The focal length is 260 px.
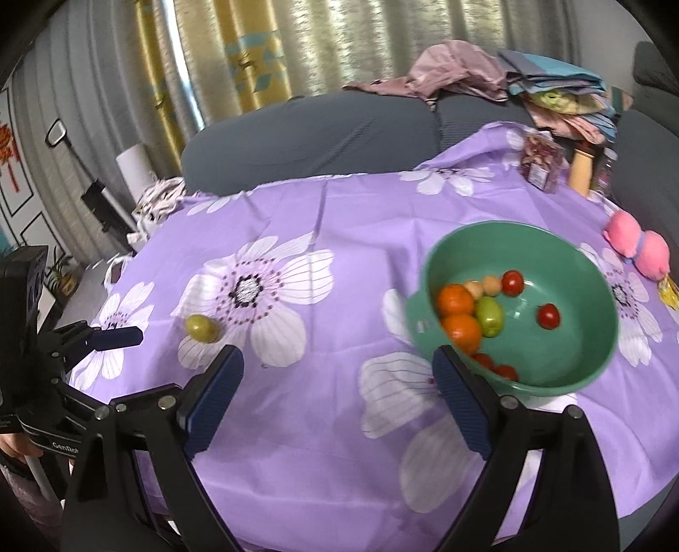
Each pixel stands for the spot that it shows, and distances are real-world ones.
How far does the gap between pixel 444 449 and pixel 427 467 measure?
0.064 feet

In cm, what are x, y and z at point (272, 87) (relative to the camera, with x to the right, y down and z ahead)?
(-28.6, -78.9, 84.2)

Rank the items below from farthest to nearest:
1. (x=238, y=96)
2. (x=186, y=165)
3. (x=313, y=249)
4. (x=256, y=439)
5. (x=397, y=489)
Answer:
(x=238, y=96) → (x=186, y=165) → (x=313, y=249) → (x=256, y=439) → (x=397, y=489)

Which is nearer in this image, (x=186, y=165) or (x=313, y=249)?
(x=313, y=249)

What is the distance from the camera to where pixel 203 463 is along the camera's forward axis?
0.533ft

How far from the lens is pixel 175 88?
731 millimetres

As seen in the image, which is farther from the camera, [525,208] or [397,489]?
[525,208]

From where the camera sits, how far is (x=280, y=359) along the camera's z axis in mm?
267

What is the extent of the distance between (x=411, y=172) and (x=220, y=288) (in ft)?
1.55

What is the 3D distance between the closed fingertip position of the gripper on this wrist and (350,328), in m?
0.14

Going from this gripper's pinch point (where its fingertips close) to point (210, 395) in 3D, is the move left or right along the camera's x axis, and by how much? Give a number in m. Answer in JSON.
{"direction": "left", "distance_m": 0.047}

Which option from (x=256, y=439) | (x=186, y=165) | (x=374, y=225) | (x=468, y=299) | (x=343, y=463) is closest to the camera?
(x=343, y=463)

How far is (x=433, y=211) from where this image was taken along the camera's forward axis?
0.41 m

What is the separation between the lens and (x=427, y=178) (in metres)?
0.51

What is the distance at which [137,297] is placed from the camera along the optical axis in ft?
1.27

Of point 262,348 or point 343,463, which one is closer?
point 343,463

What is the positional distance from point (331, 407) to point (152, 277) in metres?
0.44

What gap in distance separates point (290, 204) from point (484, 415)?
0.52 metres

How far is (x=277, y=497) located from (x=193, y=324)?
0.741 feet

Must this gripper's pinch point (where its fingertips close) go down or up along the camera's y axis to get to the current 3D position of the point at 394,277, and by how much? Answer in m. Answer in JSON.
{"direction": "up", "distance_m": 0.037}

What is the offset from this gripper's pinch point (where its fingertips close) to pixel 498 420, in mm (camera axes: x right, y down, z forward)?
(48, 8, -67)

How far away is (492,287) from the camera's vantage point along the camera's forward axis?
26.3cm

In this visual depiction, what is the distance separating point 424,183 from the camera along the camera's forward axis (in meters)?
0.50

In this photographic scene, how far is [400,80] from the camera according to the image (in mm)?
582

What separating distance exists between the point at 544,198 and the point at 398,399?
533 millimetres

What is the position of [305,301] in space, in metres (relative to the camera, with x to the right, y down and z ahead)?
(-0.043, 0.029, 0.315)

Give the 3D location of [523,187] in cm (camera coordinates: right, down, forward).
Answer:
(35.6, -17.6, 39.5)
